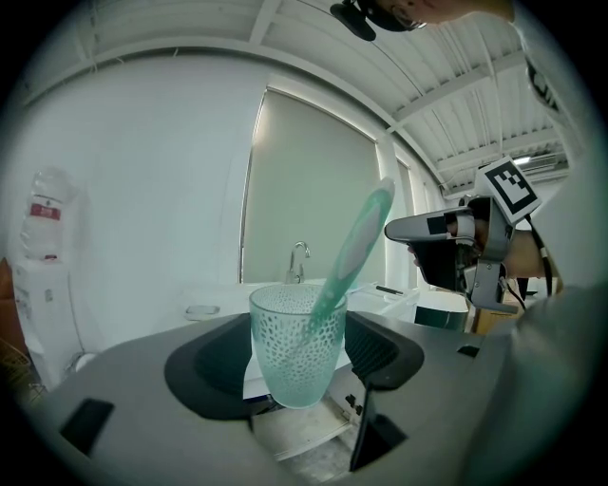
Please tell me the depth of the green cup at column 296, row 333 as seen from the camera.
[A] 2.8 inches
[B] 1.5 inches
A
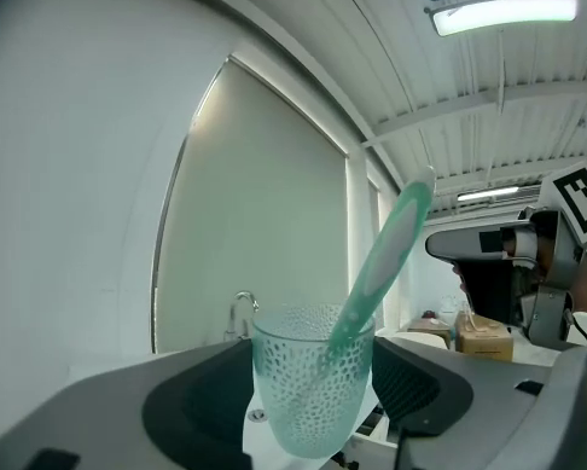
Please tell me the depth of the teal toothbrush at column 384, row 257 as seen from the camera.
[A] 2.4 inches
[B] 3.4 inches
A
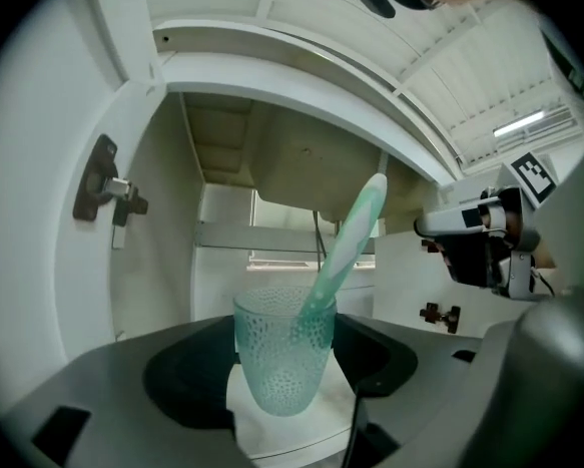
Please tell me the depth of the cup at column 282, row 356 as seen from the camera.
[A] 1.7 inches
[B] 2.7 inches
B
